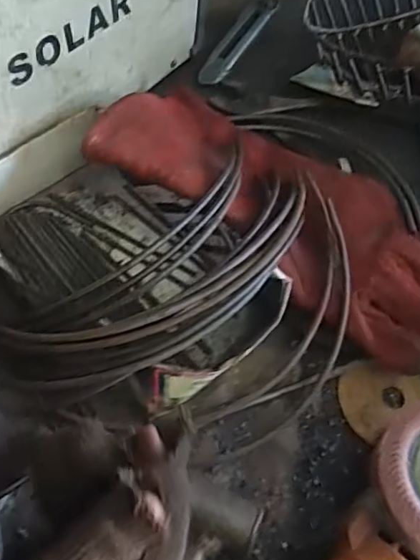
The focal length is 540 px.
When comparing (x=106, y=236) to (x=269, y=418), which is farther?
(x=106, y=236)

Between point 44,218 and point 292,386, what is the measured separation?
0.806 feet

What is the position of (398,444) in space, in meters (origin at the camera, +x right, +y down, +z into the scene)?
(0.097, 0.084, 0.288)

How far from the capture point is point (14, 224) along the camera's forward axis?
17.65 inches

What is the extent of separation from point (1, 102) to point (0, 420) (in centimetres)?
22.3

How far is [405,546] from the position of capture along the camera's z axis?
0.932ft

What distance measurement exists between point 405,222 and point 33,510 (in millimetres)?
334

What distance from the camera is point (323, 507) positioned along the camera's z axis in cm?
36.0

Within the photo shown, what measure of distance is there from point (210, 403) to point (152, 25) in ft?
1.087

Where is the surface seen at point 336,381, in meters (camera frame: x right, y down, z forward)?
(0.091, 0.072, 0.399)

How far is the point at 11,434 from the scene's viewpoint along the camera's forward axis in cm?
31.9

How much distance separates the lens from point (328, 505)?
36.1cm

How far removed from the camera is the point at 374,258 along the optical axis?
402 mm

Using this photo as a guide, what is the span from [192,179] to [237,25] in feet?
0.886

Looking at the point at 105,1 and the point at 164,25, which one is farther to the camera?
the point at 164,25

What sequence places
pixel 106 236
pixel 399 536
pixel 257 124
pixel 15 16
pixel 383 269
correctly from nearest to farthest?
pixel 399 536 < pixel 15 16 < pixel 383 269 < pixel 106 236 < pixel 257 124

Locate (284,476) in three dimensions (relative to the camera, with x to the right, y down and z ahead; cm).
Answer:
(4.9, 12.9, 37.1)

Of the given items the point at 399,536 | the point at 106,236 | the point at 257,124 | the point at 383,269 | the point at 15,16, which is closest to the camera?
the point at 399,536

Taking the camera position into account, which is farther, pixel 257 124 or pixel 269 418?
pixel 257 124

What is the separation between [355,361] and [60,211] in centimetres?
27.0

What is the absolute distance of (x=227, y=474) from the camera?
37.2 centimetres

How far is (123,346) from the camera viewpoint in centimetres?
33.9

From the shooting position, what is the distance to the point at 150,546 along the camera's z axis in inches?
10.43
